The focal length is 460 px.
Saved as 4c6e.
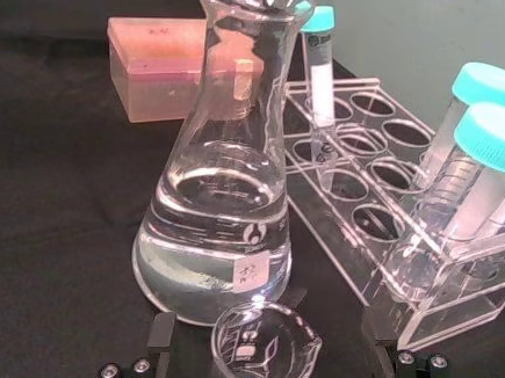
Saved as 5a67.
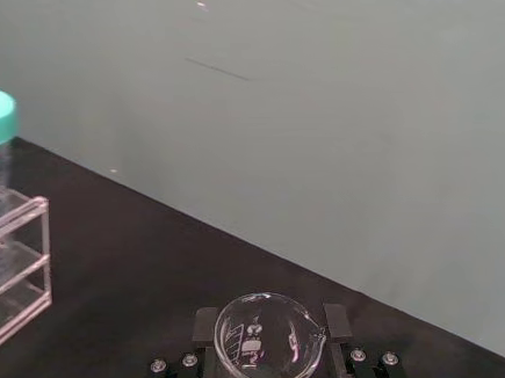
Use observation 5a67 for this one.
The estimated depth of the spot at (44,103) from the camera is 87.9 centimeters.
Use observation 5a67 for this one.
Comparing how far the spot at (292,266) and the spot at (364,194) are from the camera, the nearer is the spot at (292,266).
